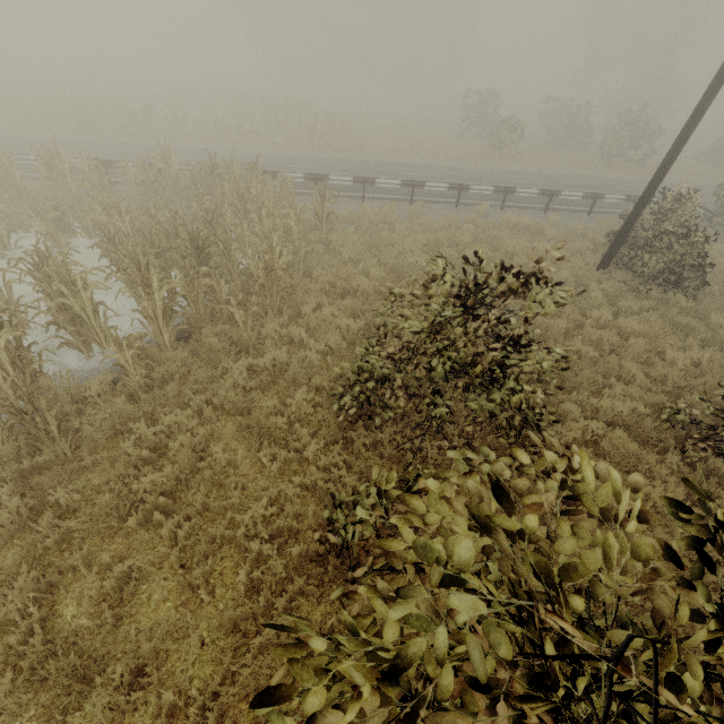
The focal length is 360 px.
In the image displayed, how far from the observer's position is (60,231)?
10.4 m

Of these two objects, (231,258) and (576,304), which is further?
(576,304)

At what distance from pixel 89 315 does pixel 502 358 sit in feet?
24.3

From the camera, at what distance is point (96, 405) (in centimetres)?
629

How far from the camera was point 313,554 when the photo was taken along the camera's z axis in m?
4.58

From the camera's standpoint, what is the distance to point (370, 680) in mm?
1393

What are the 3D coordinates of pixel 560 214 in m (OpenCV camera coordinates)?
(8.83, -6.56, 16.09)

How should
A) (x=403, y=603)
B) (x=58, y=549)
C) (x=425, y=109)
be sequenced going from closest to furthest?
(x=403, y=603) → (x=58, y=549) → (x=425, y=109)

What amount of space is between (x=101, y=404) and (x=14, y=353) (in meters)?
1.38

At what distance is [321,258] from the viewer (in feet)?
35.3

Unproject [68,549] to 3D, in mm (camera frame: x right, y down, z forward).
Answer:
(-3678, 2346, 4535)

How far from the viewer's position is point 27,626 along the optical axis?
12.3ft

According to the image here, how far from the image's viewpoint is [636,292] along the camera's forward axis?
10789mm

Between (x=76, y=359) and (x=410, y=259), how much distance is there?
8437mm

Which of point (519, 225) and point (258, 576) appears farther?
point (519, 225)

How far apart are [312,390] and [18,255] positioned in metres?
10.5

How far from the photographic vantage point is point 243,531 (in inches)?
177

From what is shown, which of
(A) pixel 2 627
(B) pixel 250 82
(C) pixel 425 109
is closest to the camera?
(A) pixel 2 627

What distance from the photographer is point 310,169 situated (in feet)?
58.3

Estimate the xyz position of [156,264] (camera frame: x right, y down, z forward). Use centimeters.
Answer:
(-423, -201, 745)

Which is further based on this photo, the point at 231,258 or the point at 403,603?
the point at 231,258

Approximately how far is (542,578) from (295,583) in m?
3.38
